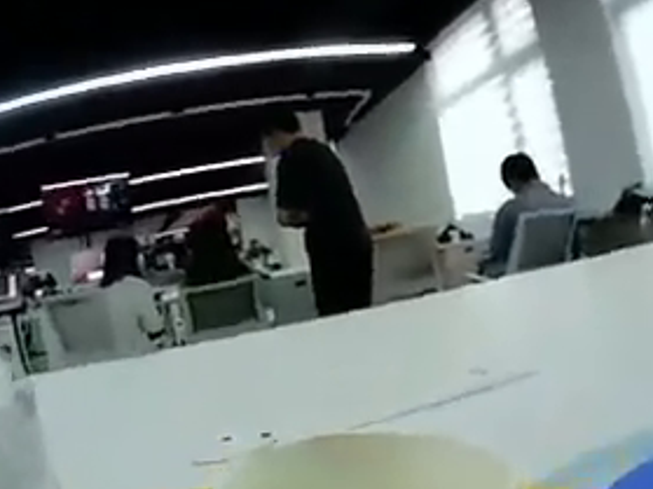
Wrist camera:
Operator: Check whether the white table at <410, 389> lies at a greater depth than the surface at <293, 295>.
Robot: No.
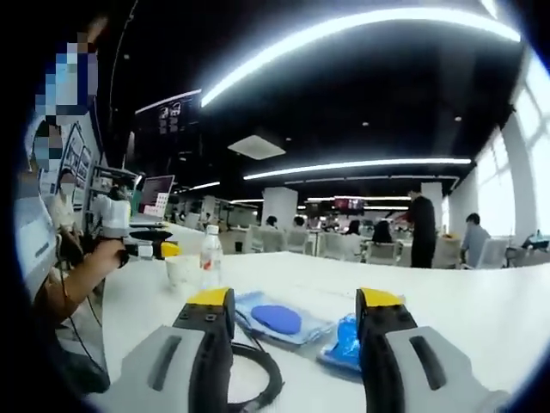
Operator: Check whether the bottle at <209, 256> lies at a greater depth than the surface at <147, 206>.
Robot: No.
